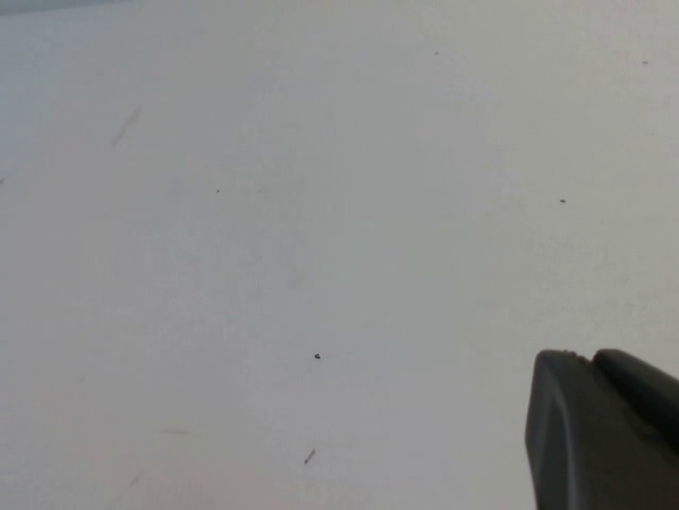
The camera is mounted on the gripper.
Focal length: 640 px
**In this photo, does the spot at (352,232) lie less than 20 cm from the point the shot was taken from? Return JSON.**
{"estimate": false}

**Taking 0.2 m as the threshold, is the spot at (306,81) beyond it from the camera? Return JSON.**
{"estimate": true}

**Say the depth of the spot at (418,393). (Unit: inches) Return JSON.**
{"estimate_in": 11.4}

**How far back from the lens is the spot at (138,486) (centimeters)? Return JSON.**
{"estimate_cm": 27.8}

